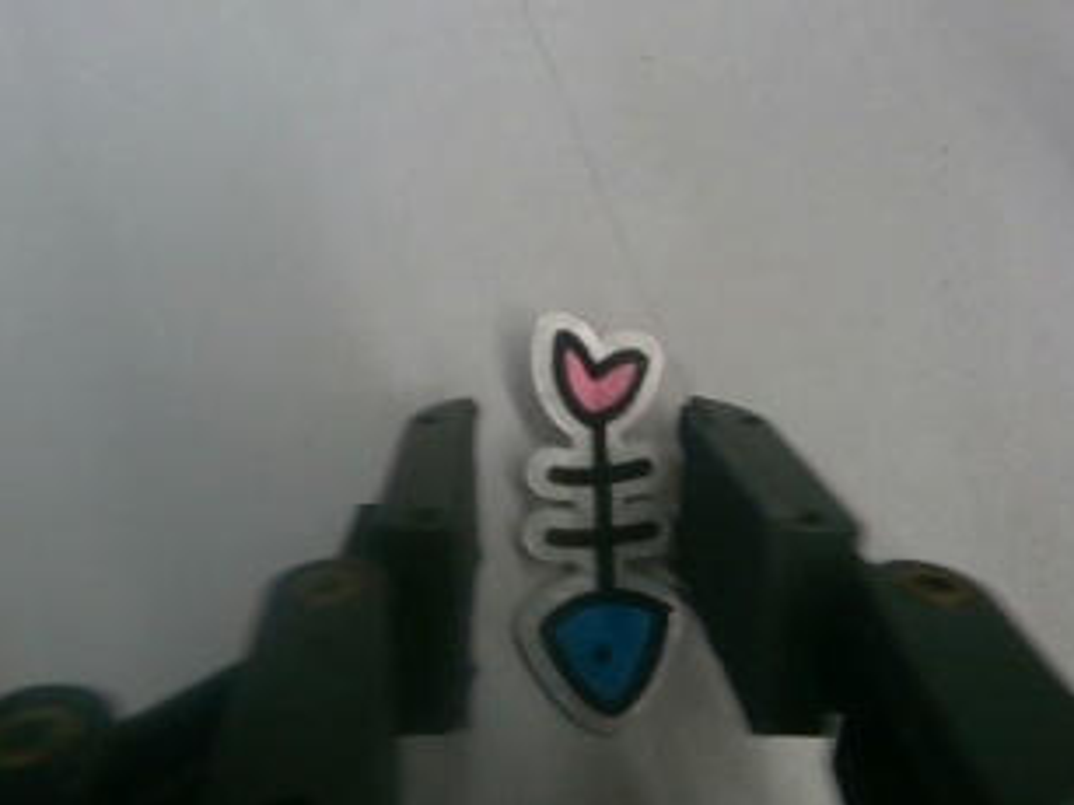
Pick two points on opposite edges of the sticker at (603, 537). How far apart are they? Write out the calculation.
Actual span ≈ 5.4 cm
Endpoints: (591, 729), (616, 334)
Apparent span = sqrt((616 - 591)^2 + (729 - 334)^2) = 396 px
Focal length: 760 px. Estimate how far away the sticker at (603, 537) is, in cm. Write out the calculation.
Distance = focal length * actual span / apparent span = 760 * 5.4 / 396 = 10.4 cm
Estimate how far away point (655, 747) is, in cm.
10.5
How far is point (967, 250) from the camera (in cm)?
11.8
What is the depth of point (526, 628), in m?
0.105
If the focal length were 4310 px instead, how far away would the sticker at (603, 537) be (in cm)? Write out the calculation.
Distance = focal length * actual span / apparent span = 4310 * 5.4 / 396 = 58.8 cm
